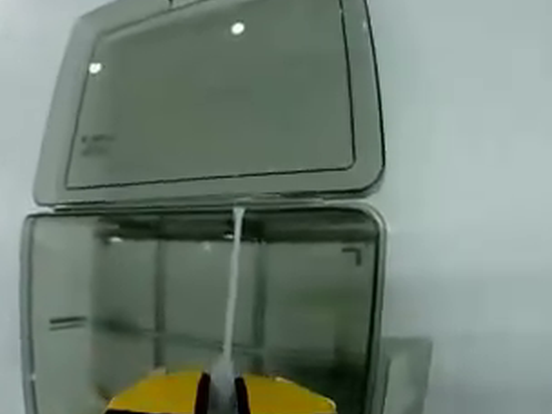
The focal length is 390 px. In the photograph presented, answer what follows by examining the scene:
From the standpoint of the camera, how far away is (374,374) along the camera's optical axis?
0.102 metres

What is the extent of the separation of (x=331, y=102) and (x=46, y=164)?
0.142 meters

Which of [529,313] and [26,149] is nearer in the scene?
[529,313]

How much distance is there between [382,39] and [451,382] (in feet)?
0.490

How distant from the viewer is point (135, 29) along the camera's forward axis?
17.2 centimetres

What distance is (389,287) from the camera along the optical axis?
146 millimetres

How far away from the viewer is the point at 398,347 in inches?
4.05

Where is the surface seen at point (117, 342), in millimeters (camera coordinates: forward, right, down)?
(184, -83, 73)

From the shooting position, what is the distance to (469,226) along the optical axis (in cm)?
13.8

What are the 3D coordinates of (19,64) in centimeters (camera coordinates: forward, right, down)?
(25.4, -21.2, -12.2)

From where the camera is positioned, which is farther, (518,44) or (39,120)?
(39,120)

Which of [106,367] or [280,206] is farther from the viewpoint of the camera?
[106,367]

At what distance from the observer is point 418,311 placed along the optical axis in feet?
0.462

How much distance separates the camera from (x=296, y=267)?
0.520 ft

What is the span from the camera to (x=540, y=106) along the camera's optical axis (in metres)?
0.131

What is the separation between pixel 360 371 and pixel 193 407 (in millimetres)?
83

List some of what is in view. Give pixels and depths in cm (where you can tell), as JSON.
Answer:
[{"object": "open grey-tinted plastic box", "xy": [44, 324], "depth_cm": 16.1}, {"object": "thin clear plastic divider", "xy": [231, 278]}]

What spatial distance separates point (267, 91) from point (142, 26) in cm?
8.4
